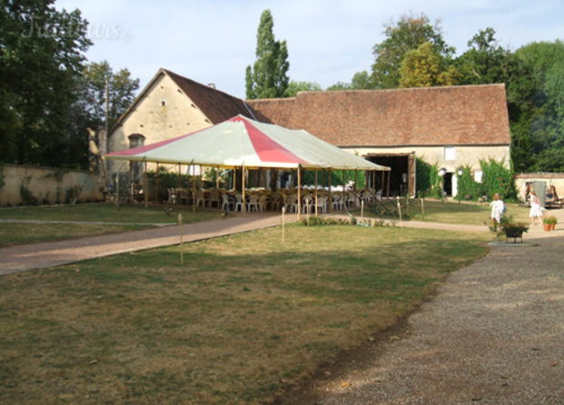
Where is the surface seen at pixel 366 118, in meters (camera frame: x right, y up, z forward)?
(5.60, 5.57, 35.88)

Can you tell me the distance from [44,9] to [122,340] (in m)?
19.6

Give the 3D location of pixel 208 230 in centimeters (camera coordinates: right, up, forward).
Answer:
(-192, -72, 1411)

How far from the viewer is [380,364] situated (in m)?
4.45

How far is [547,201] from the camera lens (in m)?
30.0

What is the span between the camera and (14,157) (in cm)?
3019

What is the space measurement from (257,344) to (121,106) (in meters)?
43.0

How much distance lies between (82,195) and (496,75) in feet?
111

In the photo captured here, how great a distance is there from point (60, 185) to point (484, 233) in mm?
17773

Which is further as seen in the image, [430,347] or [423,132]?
[423,132]

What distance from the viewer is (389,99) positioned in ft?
120

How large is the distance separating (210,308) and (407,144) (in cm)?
2963

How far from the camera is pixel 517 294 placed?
23.0 feet

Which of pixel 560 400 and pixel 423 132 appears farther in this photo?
pixel 423 132

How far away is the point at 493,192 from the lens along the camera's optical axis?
3291 centimetres

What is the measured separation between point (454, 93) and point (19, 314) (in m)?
34.6

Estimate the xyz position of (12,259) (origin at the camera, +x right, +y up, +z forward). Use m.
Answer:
(-4.48, -0.94, 8.99)

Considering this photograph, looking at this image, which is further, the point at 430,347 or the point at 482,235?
the point at 482,235

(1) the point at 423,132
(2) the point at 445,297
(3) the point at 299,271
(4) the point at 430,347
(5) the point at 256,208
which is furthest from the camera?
(1) the point at 423,132

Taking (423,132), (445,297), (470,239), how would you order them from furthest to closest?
(423,132) > (470,239) > (445,297)

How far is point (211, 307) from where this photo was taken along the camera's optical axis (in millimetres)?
6078

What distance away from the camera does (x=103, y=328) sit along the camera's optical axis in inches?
205

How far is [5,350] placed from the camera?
4496 millimetres
